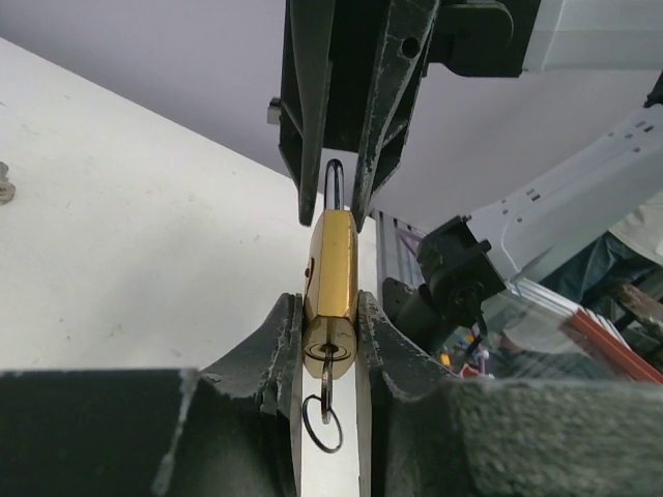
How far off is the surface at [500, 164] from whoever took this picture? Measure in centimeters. About 67.3 cm.
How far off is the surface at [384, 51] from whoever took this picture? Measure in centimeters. About 16.7 cm.
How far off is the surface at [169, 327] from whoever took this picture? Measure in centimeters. About 33.9 cm.
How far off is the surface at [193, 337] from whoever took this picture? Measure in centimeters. About 34.3 cm.
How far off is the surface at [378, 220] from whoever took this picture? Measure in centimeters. About 70.7 cm.
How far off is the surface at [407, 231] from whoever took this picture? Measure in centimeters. About 72.4 cm.
